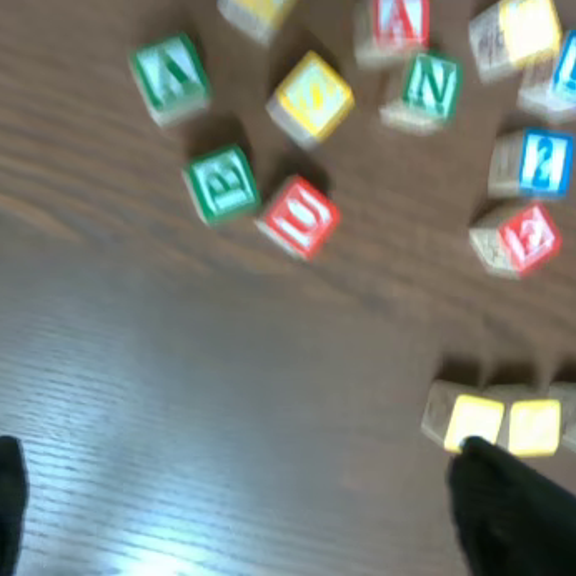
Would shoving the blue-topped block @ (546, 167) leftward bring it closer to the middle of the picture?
yes

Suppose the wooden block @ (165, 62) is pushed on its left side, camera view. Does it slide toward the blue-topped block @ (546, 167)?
yes

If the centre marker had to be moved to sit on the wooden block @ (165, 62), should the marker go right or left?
left

